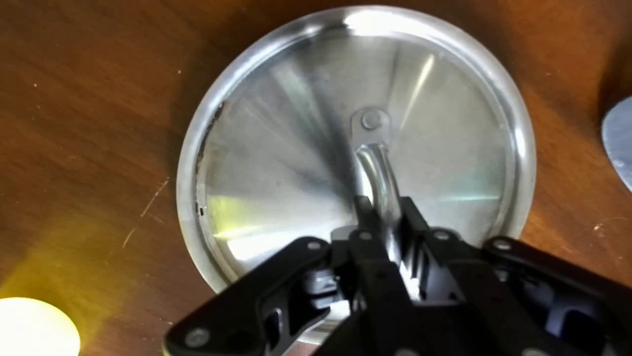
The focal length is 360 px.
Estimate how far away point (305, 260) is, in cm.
11.2
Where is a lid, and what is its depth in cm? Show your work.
Location: (356, 60)
Edges: (178, 167), (524, 106)
Size in pixels = √((524 − 178)² + (167 − 106)²) = 351 px
Real size ≈ 17.1 cm
Distance from the camera = focal length × real size ÷ size in pixels = 360 × 17.1 ÷ 351 = 17.5 cm
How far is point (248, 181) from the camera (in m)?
0.183
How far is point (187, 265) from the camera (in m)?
0.206
